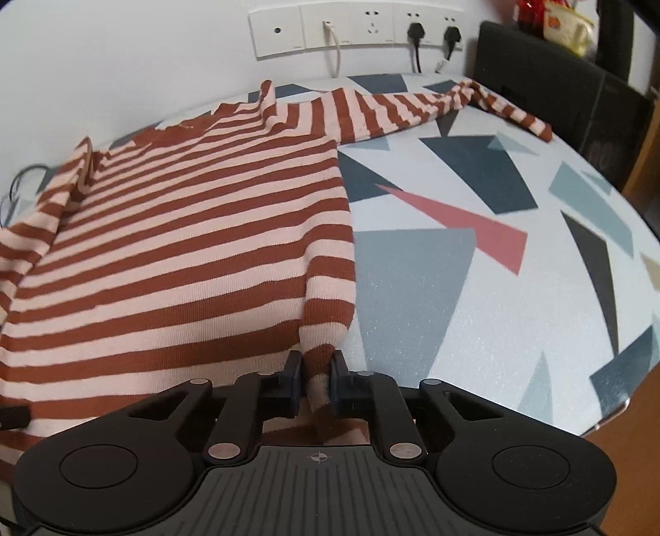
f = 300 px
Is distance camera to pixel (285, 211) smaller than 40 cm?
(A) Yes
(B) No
(A)
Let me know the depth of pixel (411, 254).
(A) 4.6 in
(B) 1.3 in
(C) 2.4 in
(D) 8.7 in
(D)
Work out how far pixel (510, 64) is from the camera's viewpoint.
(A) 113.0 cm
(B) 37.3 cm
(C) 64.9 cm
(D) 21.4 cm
(B)
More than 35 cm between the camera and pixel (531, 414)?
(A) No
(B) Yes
(A)
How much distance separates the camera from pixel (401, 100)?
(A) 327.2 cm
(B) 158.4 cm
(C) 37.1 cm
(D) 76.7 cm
(C)
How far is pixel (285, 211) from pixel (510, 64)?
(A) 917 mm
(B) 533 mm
(B)
